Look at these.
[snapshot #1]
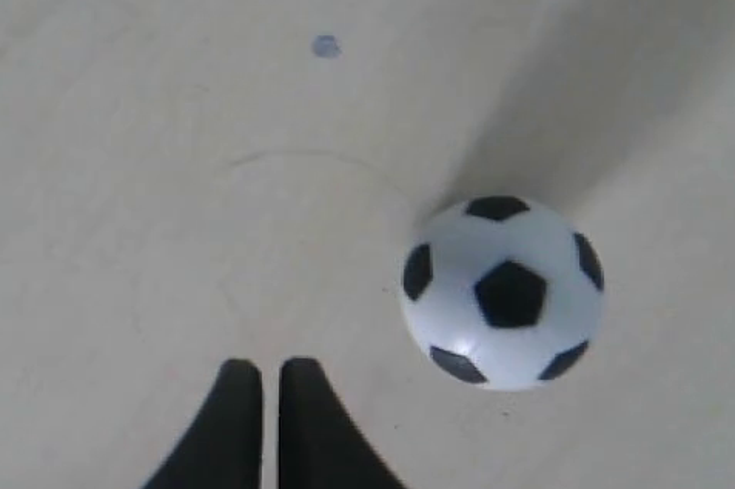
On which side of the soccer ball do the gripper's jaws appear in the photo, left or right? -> left
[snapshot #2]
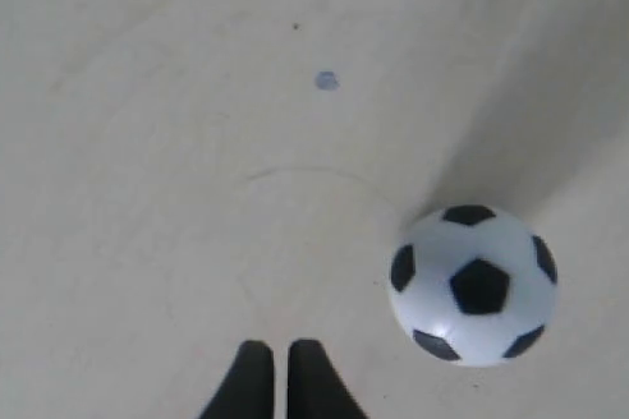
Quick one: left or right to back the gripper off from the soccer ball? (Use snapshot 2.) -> left
